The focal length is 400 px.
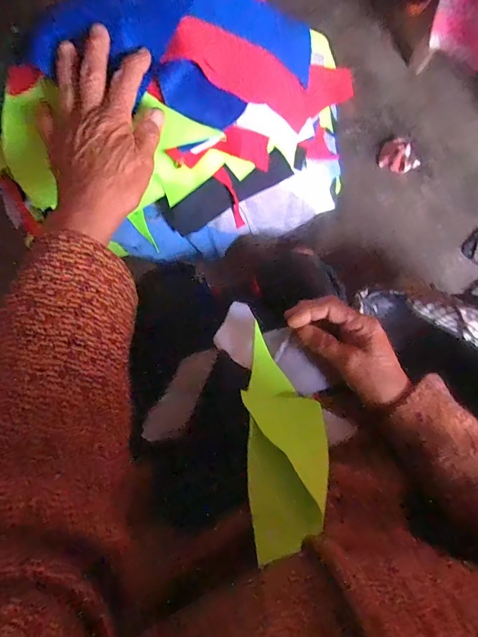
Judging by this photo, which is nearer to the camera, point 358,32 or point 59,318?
point 59,318

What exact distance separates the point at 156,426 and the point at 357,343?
0.207 meters

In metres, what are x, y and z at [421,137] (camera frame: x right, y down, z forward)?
(0.465, -0.459, 1.027)

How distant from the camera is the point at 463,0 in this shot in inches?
32.56

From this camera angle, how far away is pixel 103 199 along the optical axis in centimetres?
29.4

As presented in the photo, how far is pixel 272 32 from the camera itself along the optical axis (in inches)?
16.39

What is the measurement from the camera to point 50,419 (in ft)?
0.798

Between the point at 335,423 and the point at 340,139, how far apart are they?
816 millimetres

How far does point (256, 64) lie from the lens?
1.219 ft

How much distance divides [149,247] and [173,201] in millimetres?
72

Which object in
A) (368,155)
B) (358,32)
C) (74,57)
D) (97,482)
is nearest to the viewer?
(97,482)

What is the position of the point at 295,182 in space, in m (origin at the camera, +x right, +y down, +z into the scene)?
(0.063, -0.153, 0.456)

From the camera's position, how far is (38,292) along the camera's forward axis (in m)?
0.264

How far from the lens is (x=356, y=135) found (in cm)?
96.5

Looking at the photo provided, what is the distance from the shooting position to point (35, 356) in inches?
9.87

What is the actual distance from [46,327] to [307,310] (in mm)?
234

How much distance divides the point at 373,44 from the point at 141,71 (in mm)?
986

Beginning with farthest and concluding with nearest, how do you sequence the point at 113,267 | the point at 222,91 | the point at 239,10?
the point at 239,10, the point at 222,91, the point at 113,267

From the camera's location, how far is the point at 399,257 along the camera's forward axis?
0.961 meters

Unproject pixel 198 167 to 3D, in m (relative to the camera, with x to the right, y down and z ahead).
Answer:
(-0.040, -0.150, 0.403)

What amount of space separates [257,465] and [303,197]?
1.023 feet

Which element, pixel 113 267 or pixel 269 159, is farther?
pixel 269 159

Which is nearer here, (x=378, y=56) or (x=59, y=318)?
(x=59, y=318)
